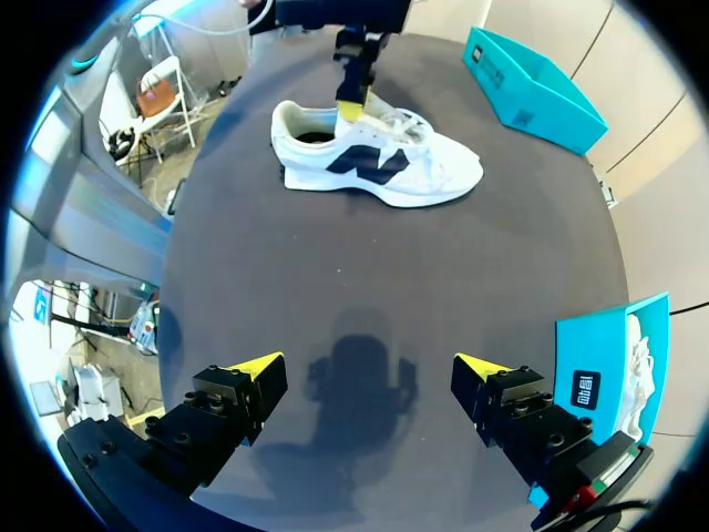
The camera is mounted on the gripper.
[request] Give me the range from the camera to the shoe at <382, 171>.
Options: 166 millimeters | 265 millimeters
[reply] 265 millimeters
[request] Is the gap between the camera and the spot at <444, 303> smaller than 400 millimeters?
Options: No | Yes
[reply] Yes
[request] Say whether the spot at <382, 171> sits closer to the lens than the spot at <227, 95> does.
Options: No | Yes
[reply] Yes
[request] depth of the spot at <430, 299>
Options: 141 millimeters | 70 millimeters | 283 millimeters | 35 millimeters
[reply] 283 millimeters
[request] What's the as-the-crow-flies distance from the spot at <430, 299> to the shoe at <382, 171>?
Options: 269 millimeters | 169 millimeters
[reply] 169 millimeters
